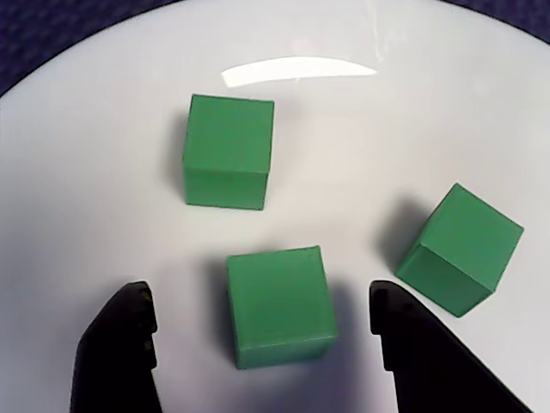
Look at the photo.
Depth to point (416, 114), please.
Options: 10.5cm | 15.5cm | 22.7cm | 7.2cm
Answer:
15.5cm
Depth to point (309, 78), please.
Options: 8.1cm | 15.2cm
Answer:
15.2cm
Depth to point (443, 292), please.
Options: 11.9cm | 6.6cm
Answer:
11.9cm
